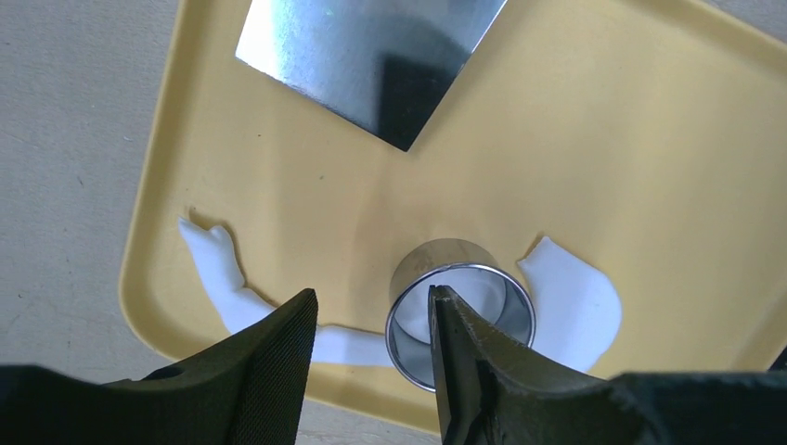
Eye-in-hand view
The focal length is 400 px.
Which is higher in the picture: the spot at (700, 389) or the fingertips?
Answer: the fingertips
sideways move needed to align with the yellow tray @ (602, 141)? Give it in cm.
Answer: 9.6 cm to the right
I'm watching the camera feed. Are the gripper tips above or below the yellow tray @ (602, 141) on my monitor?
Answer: below
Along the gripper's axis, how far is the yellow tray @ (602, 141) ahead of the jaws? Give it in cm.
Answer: ~6.1 cm
